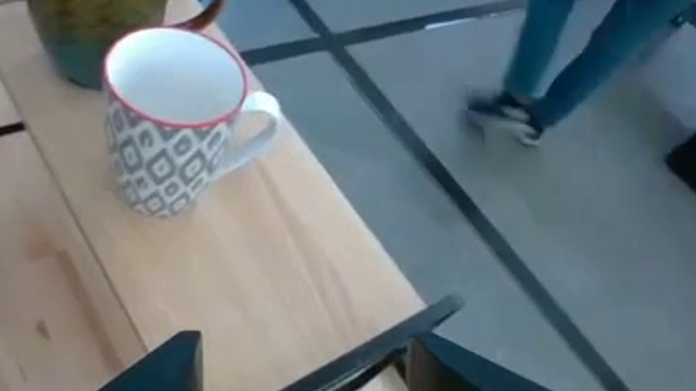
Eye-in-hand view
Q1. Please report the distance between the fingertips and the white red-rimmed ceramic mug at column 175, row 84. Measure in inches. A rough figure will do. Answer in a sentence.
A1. The distance separating the white red-rimmed ceramic mug at column 175, row 84 from the fingertips is 11 inches.

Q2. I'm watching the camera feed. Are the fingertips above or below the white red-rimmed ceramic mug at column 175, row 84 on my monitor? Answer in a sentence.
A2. The fingertips appear below the white red-rimmed ceramic mug at column 175, row 84 in the image.

